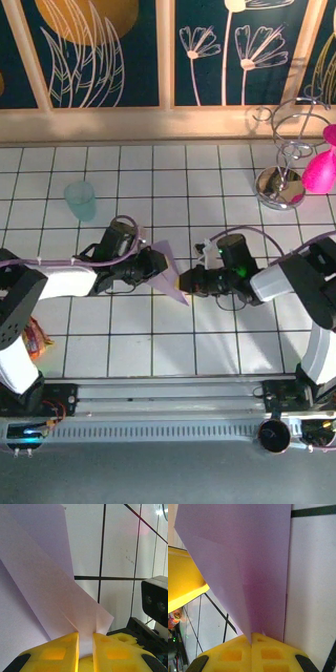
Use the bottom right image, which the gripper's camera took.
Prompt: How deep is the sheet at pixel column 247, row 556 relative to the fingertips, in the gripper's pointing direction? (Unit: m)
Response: 0.020 metres

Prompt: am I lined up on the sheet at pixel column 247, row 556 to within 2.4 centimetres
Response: nope

